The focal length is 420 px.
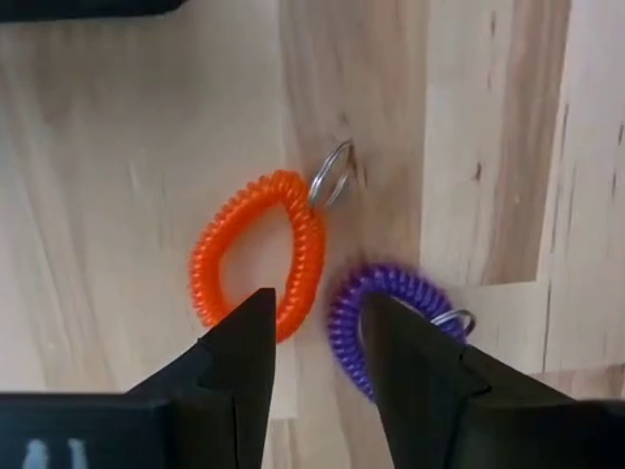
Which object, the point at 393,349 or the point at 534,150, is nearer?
the point at 393,349

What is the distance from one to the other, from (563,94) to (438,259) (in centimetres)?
6.9

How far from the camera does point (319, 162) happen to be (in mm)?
140

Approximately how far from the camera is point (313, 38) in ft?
0.426

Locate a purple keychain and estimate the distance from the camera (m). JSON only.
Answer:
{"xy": [348, 323], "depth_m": 0.142}

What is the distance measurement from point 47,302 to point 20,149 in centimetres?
5.2

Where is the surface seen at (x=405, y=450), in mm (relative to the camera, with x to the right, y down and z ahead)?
(18, 41, 80)

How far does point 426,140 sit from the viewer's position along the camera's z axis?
14.3 cm

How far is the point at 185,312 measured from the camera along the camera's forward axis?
0.482ft

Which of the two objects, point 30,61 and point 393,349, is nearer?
point 393,349

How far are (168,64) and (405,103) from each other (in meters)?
0.076

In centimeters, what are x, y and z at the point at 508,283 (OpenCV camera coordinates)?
(7.3, 1.8, 16.0)

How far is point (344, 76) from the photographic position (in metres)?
0.134

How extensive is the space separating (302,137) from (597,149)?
0.103 meters

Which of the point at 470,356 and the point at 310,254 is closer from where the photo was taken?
the point at 470,356

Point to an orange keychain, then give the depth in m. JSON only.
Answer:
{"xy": [257, 252], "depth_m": 0.140}

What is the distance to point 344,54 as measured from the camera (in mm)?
132

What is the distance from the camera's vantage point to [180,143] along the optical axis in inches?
5.21

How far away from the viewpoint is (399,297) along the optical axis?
142 millimetres
